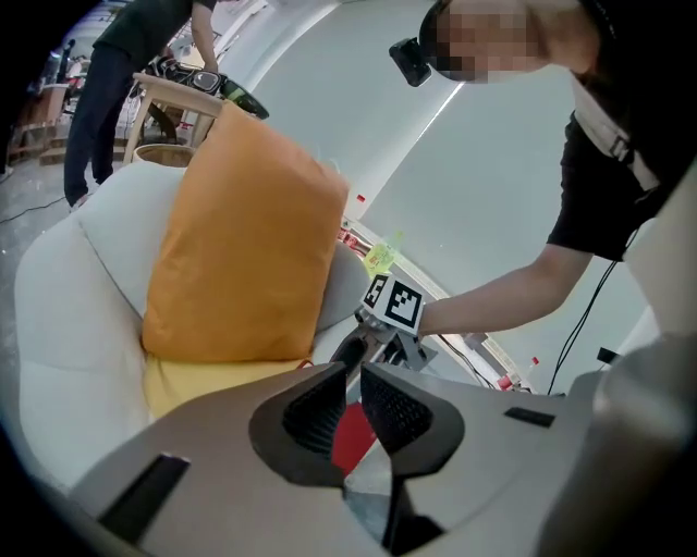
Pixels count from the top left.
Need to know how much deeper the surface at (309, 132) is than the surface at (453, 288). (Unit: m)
0.131
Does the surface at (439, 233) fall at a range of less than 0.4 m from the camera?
No.
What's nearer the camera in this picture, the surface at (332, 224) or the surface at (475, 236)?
surface at (332, 224)
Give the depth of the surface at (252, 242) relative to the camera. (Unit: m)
0.256
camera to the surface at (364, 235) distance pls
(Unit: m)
0.769
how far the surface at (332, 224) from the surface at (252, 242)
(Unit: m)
0.188
